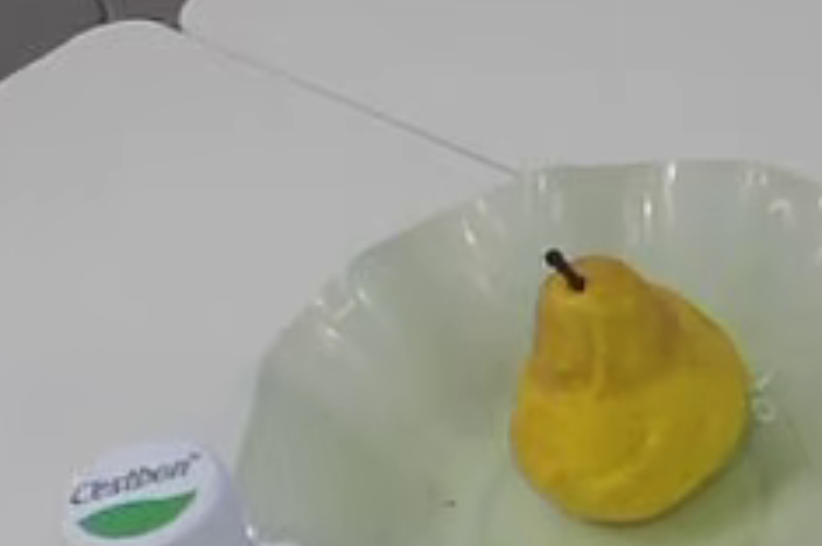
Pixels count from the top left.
- Which side should I shove the yellow pear from, right or left, so it slides out of the frame across the more distant side edge?
- right
- If a marble started at the yellow pear and rolled straight toward the left edge of the photo, would it cross the photo's centre line?
- yes
